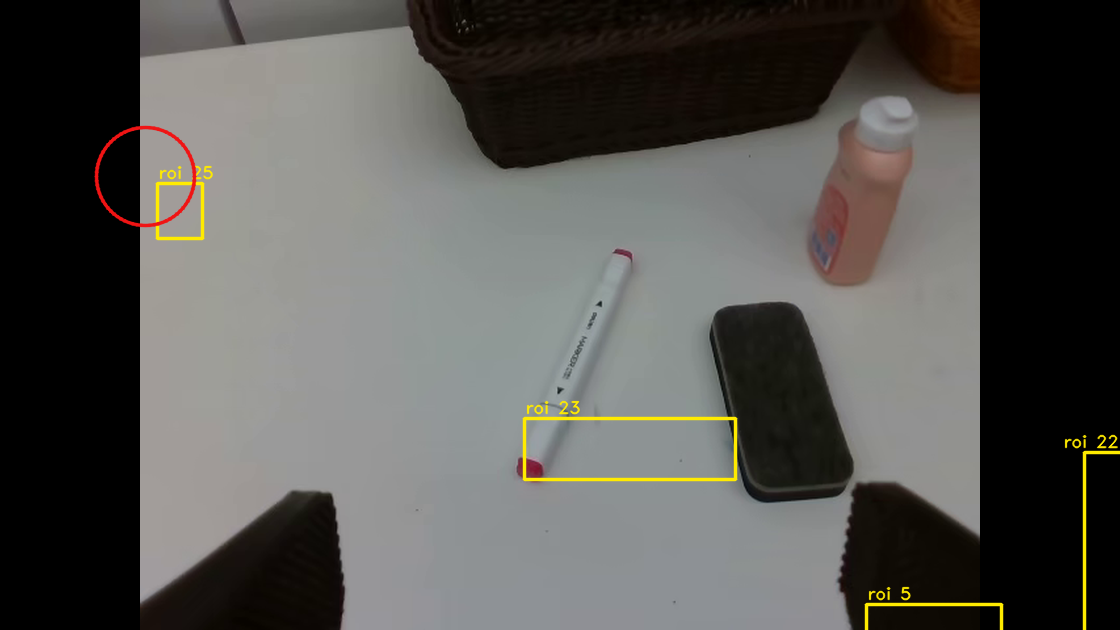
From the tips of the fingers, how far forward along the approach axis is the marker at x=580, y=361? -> 30.2 centimeters
